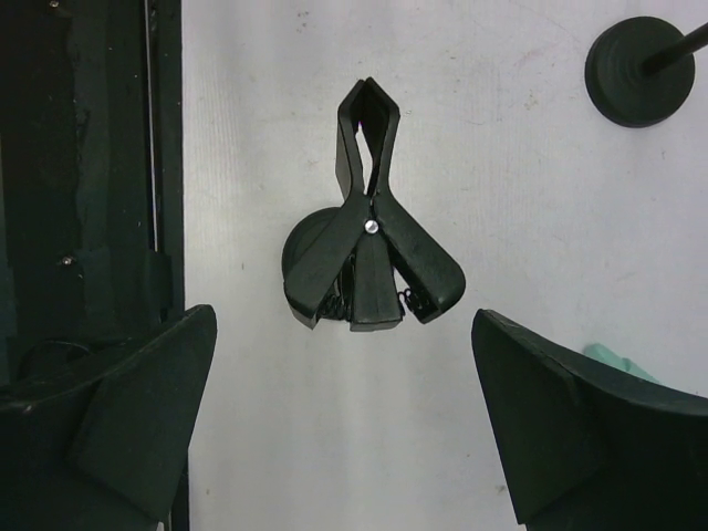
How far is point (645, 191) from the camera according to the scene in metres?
0.45

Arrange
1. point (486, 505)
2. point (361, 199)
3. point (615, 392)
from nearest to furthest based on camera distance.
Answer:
point (615, 392) → point (361, 199) → point (486, 505)

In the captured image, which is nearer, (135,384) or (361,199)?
(135,384)

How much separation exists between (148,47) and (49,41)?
0.297 ft

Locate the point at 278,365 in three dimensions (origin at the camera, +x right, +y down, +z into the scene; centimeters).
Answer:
(-7.3, 10.0, 43.1)

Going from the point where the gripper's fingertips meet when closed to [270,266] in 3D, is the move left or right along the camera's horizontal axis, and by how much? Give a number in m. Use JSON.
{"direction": "left", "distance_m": 0.077}

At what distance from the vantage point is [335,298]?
0.428ft

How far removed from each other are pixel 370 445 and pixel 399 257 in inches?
14.23

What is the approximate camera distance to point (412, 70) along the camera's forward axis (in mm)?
434

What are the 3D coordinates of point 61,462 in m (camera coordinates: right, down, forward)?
(-0.046, 0.032, 0.069)

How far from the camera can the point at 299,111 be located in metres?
0.43

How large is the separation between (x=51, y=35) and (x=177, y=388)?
455 millimetres

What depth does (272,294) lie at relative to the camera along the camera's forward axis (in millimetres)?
429

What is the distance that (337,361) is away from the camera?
0.43 meters

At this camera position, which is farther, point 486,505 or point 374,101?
point 486,505

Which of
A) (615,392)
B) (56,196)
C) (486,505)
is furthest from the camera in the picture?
(486,505)

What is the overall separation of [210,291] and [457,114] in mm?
302

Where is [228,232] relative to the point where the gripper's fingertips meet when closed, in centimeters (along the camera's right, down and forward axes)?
(-11.8, -4.9, 27.7)

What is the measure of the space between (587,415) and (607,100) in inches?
18.10

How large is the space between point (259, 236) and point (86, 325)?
188 mm

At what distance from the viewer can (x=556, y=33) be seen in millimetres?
442

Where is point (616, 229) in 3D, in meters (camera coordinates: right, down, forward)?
(0.276, -0.036, 0.449)

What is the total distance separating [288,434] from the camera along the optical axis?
43.2 centimetres

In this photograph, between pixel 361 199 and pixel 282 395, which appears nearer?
pixel 361 199

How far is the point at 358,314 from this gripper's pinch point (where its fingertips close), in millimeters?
26

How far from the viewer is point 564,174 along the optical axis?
0.45m

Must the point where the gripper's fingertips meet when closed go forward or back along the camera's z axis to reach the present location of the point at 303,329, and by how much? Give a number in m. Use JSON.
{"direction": "forward", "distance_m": 0.283}
